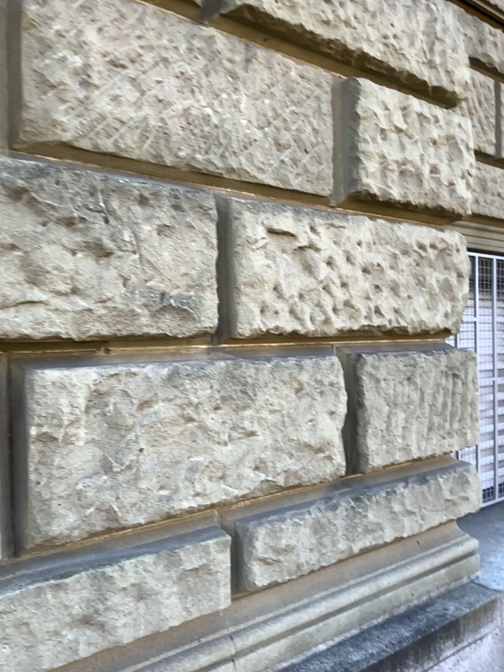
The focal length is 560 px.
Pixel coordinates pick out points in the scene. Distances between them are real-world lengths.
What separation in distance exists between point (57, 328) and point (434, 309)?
1.58m

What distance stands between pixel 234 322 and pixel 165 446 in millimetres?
431

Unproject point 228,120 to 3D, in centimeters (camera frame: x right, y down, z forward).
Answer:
(-7, -68, 176)

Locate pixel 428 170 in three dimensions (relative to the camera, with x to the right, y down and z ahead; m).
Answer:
(0.73, -0.69, 2.30)

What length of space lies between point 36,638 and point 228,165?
1404 mm

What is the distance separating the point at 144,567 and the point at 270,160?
132cm

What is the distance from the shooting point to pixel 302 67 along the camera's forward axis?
1962 millimetres

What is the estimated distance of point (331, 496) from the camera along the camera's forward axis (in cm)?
194

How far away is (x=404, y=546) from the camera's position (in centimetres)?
223

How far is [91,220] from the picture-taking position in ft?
4.62

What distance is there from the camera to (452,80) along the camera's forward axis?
8.16ft

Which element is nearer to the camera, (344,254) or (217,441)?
(217,441)

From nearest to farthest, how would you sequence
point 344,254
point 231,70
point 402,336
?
1. point 231,70
2. point 344,254
3. point 402,336

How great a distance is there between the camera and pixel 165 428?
154 cm

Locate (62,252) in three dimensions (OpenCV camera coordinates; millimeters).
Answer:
(-462, -205, 1357)

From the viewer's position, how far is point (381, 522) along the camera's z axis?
2.09m

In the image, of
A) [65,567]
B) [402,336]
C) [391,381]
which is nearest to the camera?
[65,567]

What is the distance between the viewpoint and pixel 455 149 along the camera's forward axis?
2.41 metres

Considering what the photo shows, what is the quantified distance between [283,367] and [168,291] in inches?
18.4

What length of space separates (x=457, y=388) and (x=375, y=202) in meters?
0.87

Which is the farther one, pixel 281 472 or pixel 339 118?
pixel 339 118

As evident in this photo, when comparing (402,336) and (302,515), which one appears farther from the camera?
(402,336)

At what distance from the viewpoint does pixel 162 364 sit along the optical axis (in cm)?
153
